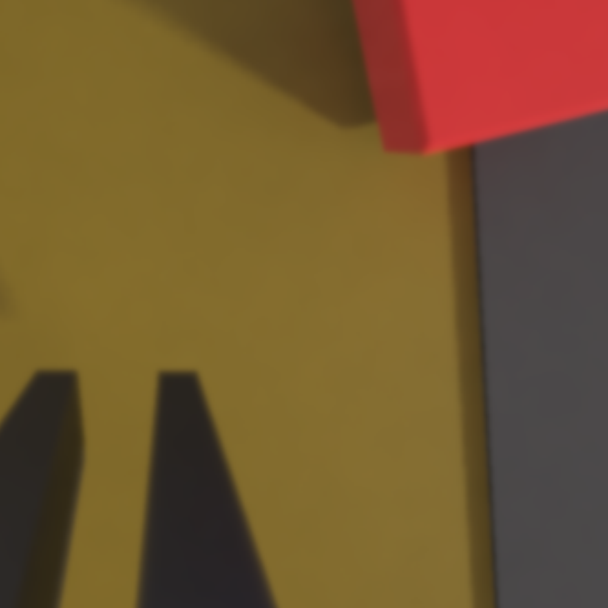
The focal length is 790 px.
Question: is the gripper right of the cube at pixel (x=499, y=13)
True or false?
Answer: false

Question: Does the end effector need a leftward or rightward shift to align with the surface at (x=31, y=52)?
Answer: left

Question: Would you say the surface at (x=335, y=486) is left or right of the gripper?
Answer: right

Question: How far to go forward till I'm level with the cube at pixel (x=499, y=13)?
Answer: 0.8 centimeters

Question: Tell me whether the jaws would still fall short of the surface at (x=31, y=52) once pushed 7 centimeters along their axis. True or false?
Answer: false

